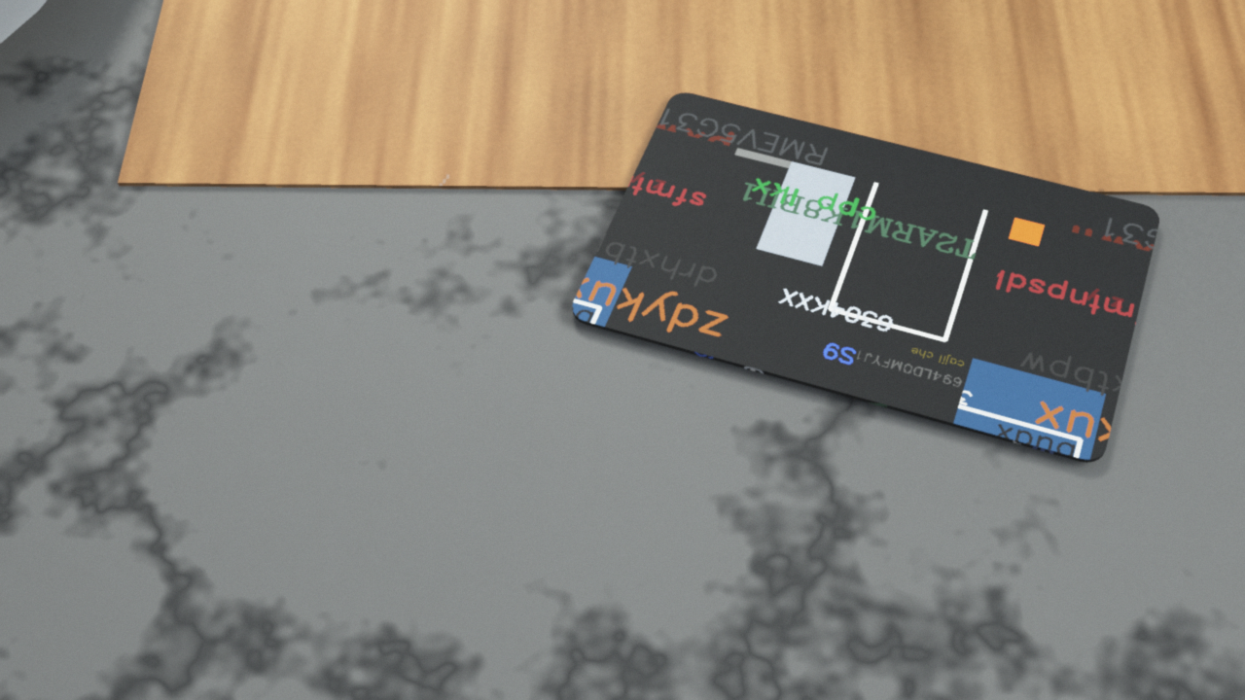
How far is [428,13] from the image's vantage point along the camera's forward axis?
33.3 cm

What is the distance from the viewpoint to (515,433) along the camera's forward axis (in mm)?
278

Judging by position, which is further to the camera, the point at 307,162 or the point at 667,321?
the point at 307,162

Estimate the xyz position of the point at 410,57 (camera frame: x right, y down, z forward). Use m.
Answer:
(-0.038, -0.053, 0.326)

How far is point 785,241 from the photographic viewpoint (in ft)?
0.979

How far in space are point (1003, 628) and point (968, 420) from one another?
35mm

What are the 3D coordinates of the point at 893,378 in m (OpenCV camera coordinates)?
(0.042, 0.004, 0.281)

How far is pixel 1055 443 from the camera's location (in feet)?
0.899

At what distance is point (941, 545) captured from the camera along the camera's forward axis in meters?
0.265

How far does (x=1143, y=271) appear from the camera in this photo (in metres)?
0.294

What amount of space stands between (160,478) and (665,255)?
0.088 meters

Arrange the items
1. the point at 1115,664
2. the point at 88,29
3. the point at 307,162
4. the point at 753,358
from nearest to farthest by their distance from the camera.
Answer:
the point at 1115,664
the point at 753,358
the point at 307,162
the point at 88,29

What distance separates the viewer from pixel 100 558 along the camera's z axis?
0.265 m

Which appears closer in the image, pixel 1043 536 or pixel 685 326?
pixel 1043 536

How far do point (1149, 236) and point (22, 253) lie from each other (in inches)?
7.34

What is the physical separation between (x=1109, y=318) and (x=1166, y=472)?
0.028m

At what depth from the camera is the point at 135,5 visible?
33.7cm

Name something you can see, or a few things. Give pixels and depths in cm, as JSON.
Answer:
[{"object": "card", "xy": [877, 273], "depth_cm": 29.4}]
